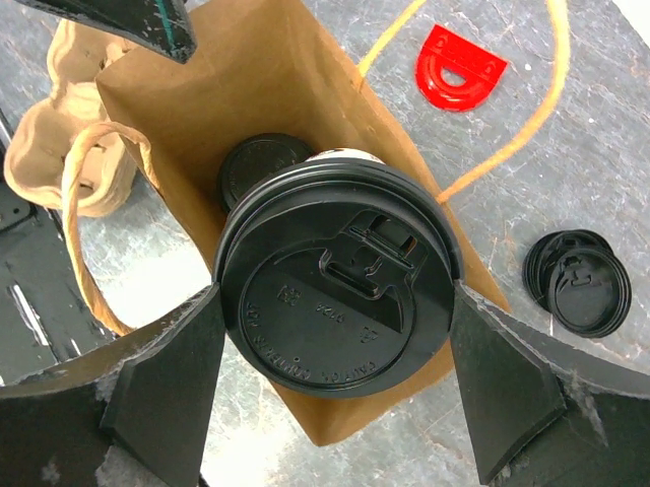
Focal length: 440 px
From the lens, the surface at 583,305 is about four hundred thirty-four millimetres away.
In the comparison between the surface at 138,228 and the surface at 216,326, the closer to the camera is the surface at 216,326.
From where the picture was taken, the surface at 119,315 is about four hundred sixty-eight millimetres away.
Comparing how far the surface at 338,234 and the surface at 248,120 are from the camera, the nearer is the surface at 338,234.
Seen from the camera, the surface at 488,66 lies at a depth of four hundred ninety-five millimetres.
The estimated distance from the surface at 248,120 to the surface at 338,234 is two hundred ten millimetres.
